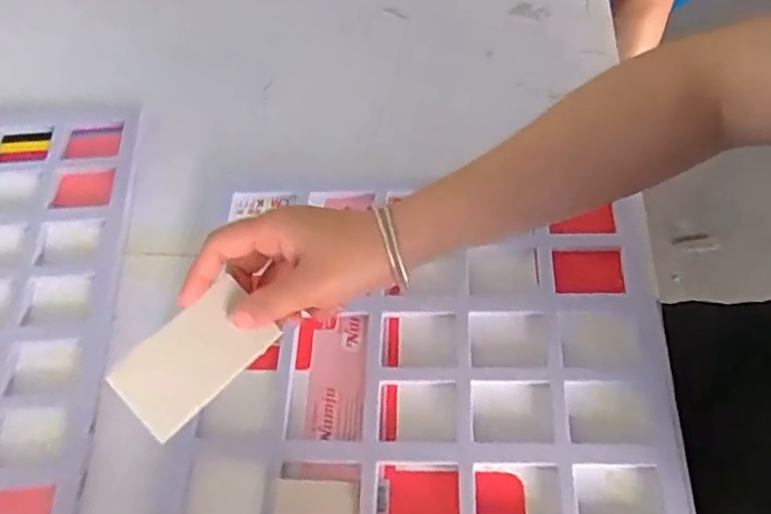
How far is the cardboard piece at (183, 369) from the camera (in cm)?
38.4
